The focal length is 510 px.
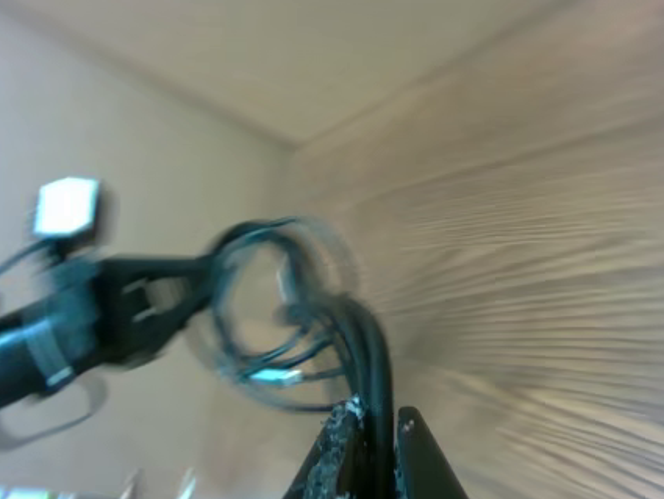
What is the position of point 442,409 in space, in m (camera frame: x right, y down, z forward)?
(0.101, 0.144, 0.452)

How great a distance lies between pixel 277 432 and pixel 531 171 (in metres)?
0.512

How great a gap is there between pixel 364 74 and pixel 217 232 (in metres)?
0.475

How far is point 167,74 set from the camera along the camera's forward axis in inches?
38.04

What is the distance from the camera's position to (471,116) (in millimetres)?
562

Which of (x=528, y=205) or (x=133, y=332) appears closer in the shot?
(x=133, y=332)

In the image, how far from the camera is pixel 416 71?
68.2 centimetres

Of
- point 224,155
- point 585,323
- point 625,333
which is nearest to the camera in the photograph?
point 625,333

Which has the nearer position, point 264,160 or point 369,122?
point 369,122

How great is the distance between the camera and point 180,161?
1020 mm

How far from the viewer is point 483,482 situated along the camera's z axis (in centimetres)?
38.4

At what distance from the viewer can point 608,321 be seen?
1.088 ft

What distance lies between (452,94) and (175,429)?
811 mm

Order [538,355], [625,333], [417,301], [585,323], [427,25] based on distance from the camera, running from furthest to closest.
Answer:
[427,25]
[417,301]
[538,355]
[585,323]
[625,333]

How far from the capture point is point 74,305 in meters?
0.331

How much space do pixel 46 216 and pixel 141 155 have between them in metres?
0.668

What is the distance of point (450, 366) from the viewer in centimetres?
45.9

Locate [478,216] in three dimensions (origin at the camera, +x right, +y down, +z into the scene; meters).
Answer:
(0.147, -0.033, 0.493)

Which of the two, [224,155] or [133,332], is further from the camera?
[224,155]

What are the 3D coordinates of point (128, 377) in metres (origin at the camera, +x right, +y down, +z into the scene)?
(-0.372, 0.237, 0.989)

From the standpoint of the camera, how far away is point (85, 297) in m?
0.335

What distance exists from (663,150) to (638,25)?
129mm

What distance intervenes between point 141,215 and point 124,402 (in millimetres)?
348
